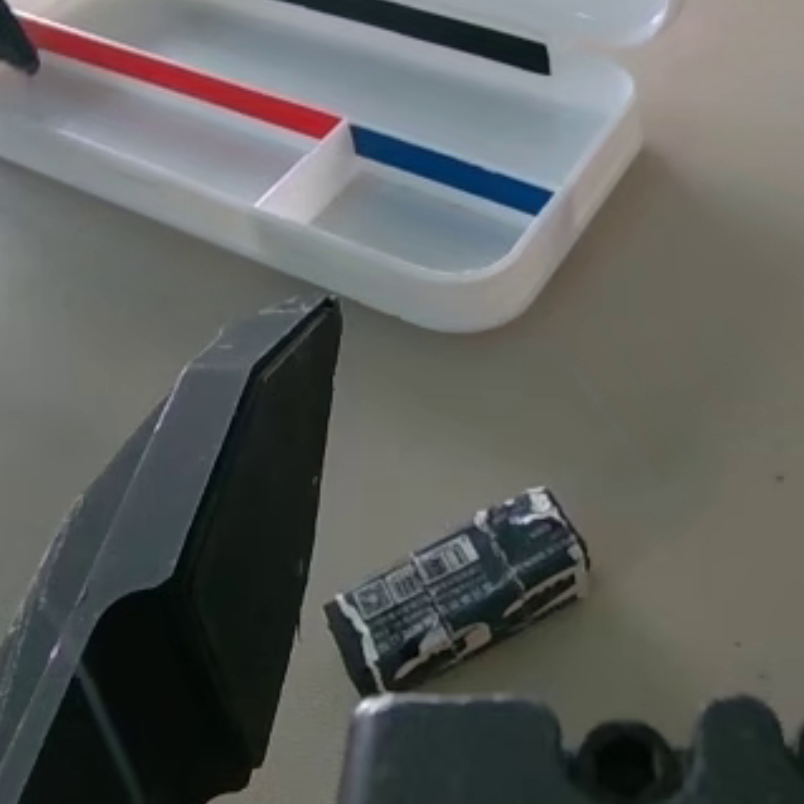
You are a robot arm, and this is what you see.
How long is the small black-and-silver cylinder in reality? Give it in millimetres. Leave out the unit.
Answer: 43
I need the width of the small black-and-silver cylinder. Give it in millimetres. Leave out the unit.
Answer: 19
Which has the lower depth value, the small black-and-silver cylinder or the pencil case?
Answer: small black-and-silver cylinder
